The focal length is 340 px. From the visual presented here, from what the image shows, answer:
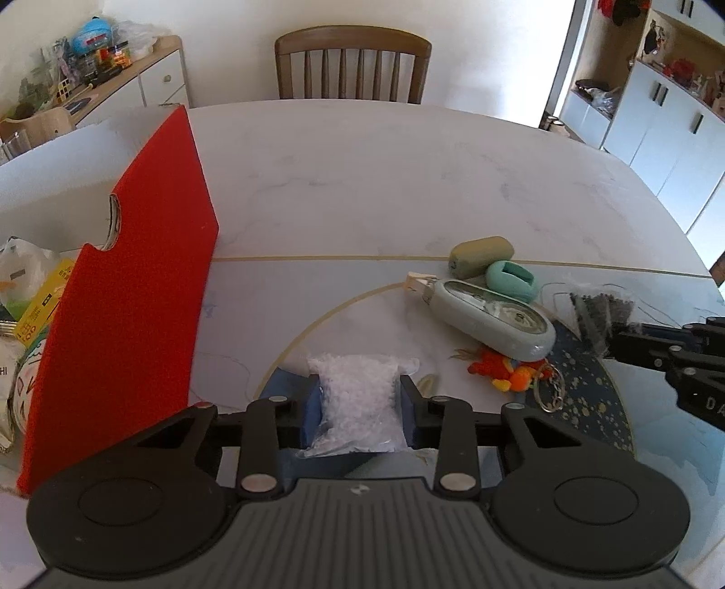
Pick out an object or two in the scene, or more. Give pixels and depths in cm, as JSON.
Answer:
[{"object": "orange keychain toy", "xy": [503, 369], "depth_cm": 17.8}, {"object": "red box", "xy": [132, 290], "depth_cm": 12.0}, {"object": "teal sharpener", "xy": [512, 281], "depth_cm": 21.1}, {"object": "correction tape dispenser", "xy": [492, 317], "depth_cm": 18.3}]

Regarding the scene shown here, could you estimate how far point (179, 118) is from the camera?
0.157 metres

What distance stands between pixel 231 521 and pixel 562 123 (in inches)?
125.81

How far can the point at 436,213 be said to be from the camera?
277mm

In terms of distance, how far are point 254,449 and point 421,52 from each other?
3.491ft

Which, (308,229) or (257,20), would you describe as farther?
(257,20)

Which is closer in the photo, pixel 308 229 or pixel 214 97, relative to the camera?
pixel 308 229

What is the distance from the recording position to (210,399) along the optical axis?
6.83 inches

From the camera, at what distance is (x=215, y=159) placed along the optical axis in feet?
1.036

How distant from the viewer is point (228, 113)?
1.263 ft

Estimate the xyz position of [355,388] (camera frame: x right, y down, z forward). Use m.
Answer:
(-0.002, 0.040, 0.152)

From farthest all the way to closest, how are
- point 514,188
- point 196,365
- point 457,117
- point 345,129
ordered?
point 457,117 > point 345,129 > point 514,188 > point 196,365

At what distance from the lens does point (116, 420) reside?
0.323ft

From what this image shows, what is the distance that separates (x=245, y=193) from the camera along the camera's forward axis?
11.05 inches

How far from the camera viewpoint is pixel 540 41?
790 mm

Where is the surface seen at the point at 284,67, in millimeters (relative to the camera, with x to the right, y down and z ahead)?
(-216, -676, 797)

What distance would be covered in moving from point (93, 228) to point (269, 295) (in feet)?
0.584

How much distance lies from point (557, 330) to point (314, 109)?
1.249ft
